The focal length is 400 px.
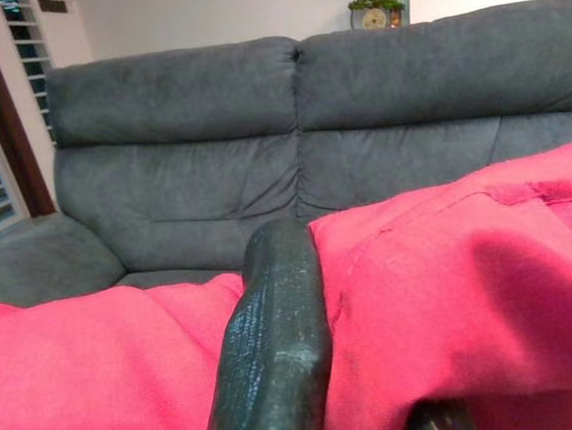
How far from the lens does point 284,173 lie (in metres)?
0.934

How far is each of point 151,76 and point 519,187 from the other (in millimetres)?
987

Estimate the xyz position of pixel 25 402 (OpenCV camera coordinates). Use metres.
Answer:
(-0.048, 0.035, 0.075)

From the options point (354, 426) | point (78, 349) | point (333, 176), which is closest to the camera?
point (354, 426)

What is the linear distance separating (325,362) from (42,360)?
6.2cm

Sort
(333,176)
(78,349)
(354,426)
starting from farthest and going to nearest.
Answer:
1. (333,176)
2. (78,349)
3. (354,426)

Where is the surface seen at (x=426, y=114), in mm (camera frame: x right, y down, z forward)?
(290, -209, 833)

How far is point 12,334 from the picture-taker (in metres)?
0.088

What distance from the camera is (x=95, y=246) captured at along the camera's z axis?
989 mm

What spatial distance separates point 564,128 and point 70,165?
44.36 inches

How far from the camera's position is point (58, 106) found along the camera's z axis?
3.309 feet

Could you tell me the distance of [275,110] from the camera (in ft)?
2.984

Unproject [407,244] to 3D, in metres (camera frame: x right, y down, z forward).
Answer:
(0.018, 0.004, 0.061)

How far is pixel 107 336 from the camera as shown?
8.7cm

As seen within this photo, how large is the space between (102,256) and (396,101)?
2.521ft

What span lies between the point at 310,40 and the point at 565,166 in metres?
0.905

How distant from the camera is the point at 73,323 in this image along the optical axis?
9.2 cm

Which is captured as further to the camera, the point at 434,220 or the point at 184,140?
the point at 184,140

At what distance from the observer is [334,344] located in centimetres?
6.1

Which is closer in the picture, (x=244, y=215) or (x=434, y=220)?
(x=434, y=220)

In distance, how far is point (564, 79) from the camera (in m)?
0.754

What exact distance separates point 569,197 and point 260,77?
88.6 centimetres
